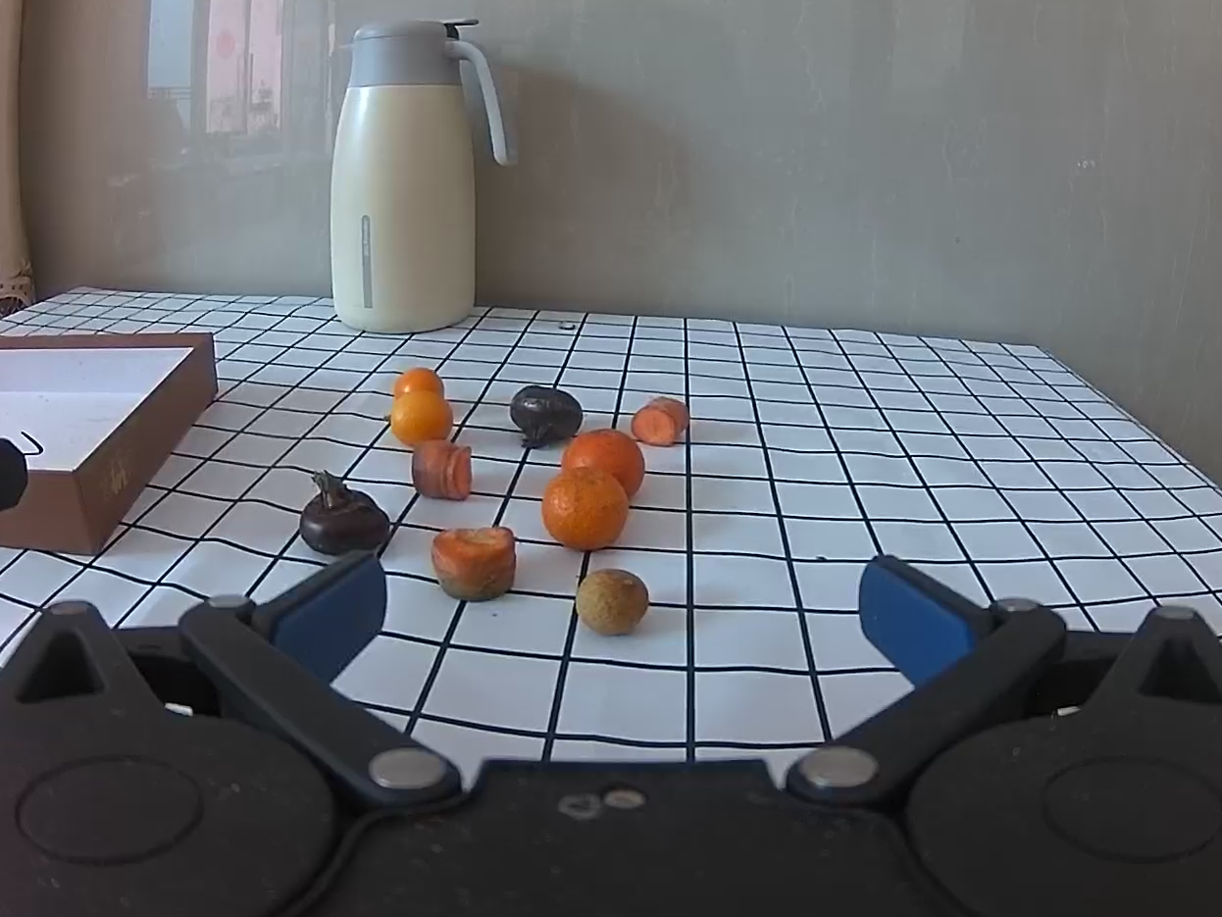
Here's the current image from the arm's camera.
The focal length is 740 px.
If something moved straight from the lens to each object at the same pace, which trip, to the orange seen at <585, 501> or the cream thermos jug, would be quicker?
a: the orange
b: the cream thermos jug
a
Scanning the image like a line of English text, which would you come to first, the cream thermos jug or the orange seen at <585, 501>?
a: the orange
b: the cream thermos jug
b
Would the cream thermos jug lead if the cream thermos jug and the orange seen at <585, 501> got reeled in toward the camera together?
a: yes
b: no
b
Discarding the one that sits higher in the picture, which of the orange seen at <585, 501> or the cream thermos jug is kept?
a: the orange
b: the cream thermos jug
a
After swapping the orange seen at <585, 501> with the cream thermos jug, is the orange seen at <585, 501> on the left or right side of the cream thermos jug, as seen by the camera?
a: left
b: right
a
